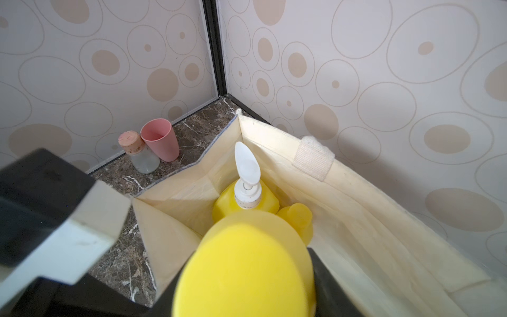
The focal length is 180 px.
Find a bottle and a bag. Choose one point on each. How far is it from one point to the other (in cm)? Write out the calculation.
Bottle: pixel (145, 160), depth: about 48.1 cm
Bag: pixel (398, 270), depth: about 18.4 cm
Offset in the image plane: about 45.5 cm
Depth offset = 48.1 - 18.4 = 29.7 cm
Total distance = sqrt(offset in the image plane^2 + depth offset^2) = sqrt(45.5^2 + 29.7^2) = 54.3 cm
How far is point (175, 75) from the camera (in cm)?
60.4
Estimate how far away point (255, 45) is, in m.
0.52
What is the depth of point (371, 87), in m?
0.36
